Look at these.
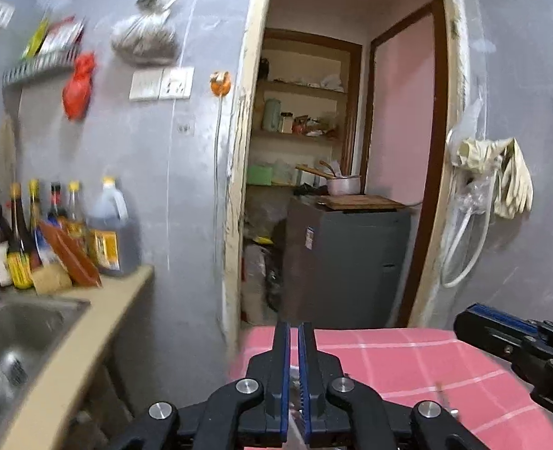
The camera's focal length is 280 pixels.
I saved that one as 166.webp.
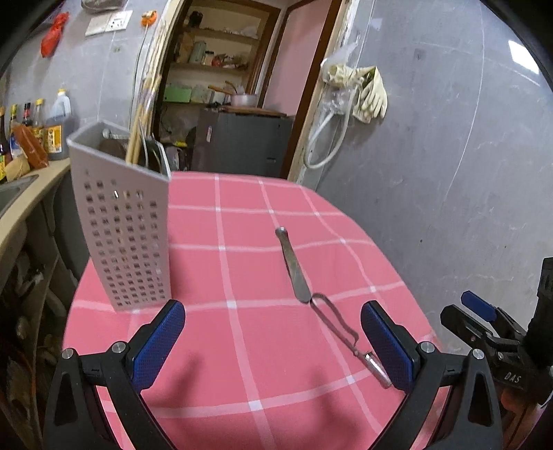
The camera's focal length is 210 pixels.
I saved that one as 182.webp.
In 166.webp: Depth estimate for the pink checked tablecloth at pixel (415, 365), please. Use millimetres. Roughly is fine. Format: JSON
{"result_mm": 391}
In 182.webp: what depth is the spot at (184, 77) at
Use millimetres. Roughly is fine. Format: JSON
{"result_mm": 1396}
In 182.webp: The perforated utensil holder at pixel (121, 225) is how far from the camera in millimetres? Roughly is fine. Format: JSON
{"result_mm": 124}
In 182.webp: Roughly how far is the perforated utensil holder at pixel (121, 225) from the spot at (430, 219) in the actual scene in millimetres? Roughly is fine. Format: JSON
{"result_mm": 760}
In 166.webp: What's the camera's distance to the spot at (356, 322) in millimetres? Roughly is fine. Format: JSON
{"result_mm": 1337}
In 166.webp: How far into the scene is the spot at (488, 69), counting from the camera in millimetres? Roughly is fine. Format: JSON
{"result_mm": 705}
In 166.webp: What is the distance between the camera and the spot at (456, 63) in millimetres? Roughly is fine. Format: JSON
{"result_mm": 739}
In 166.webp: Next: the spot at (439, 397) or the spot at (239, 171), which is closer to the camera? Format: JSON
{"result": "spot at (439, 397)"}
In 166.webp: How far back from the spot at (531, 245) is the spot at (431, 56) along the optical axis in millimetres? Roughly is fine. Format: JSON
{"result_mm": 515}
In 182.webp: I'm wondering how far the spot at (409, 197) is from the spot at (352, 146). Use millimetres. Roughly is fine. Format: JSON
{"result_mm": 353}
